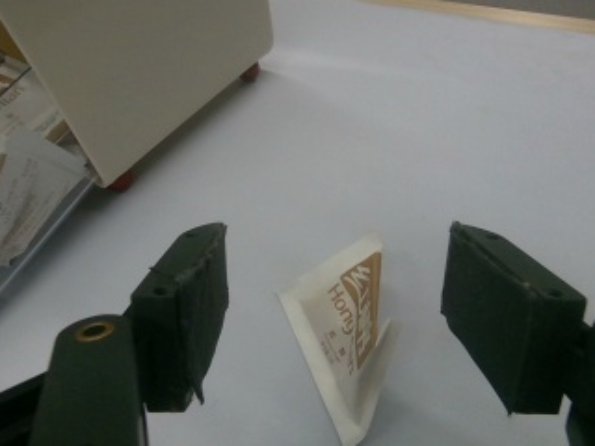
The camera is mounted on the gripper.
The spot at x=8, y=106 — depth (cm)?
18.4 cm
The spot at x=547, y=192 closer than the spot at x=540, y=277?
no
the box seen at x=138, y=64 vs the spot at x=64, y=25, which is further away
the box seen at x=138, y=64
